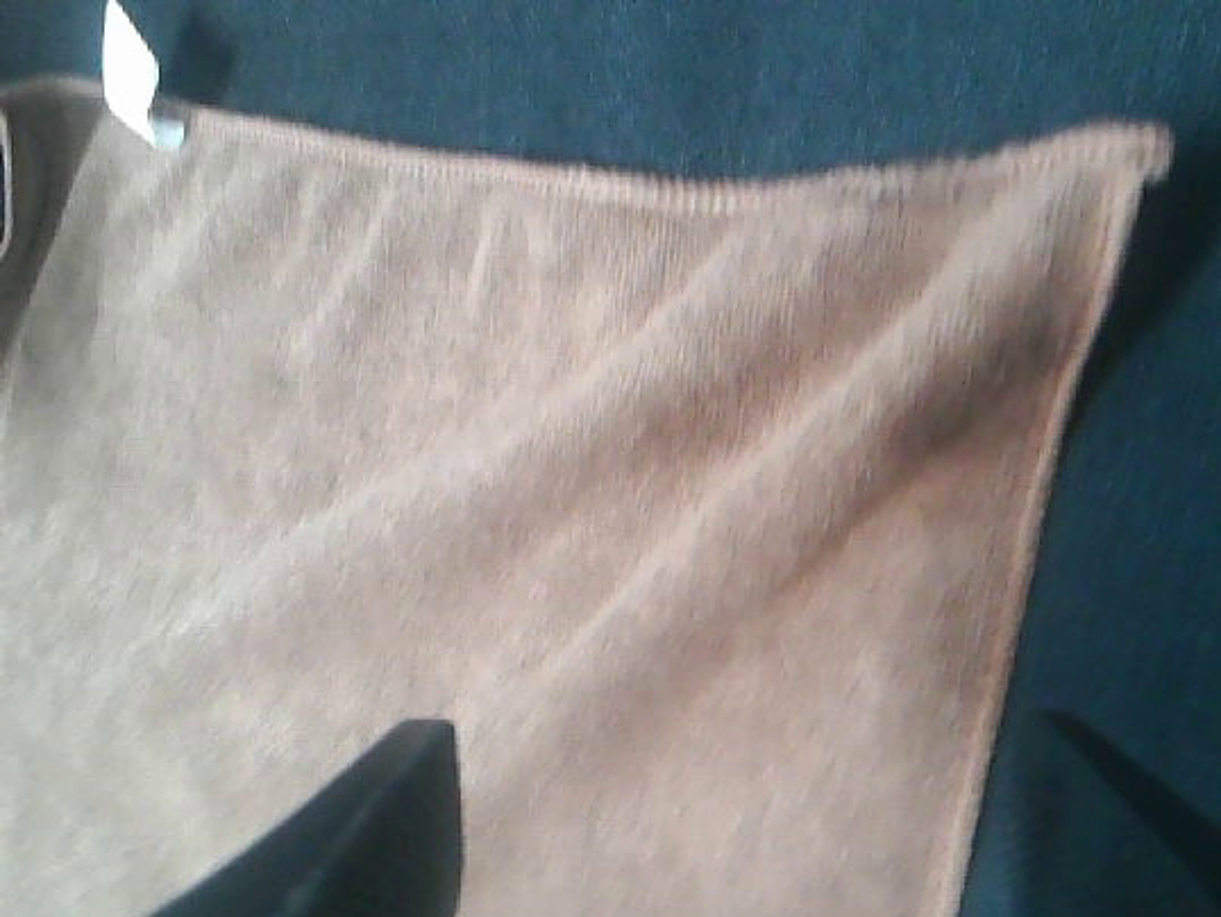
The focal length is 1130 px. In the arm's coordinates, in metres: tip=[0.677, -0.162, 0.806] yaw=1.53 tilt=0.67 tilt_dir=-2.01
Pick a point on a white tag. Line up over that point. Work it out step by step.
White tag: at (128, 66)
Where the gripper would land: (973, 668)
Error right in the image ≈ -0.242 m
Error up in the image ≈ 0.121 m
Image right, in the arm's axes = (cos(yaw), sin(yaw)) = (cos(1.53), sin(1.53)) = (0.041, 0.999)
Image up, in the arm's axes = (-sin(yaw), cos(yaw)) = (-0.999, 0.041)
Move = error right * image right + error up * image up = -0.242 * (0.041, 0.999) + 0.121 * (-0.999, 0.041) = (-0.131, -0.237) m
Target = tip + move = (0.677, -0.162) + (-0.131, -0.237) = (0.546, -0.399) m
Distance to move = sqrt((-0.131)^2 + (-0.237)^2) = 0.271 m
Lined up before moving (within 0.02 m)? 0.271 >= 0.02, so no
